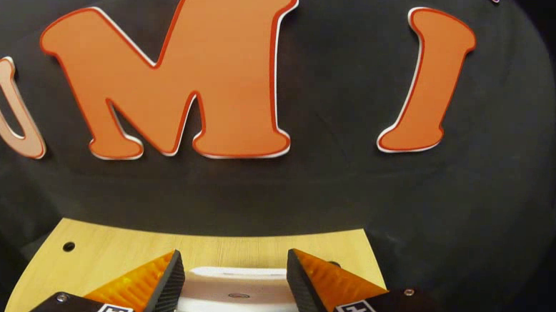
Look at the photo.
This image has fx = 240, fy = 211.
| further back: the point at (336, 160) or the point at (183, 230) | the point at (183, 230) |
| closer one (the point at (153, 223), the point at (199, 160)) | the point at (199, 160) |
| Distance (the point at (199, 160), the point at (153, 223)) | 286 mm |
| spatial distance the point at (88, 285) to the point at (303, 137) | 609 mm |
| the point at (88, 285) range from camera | 316 mm |
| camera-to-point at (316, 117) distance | 306 mm |
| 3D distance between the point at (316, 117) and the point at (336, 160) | 98 mm |
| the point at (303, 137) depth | 327 mm |
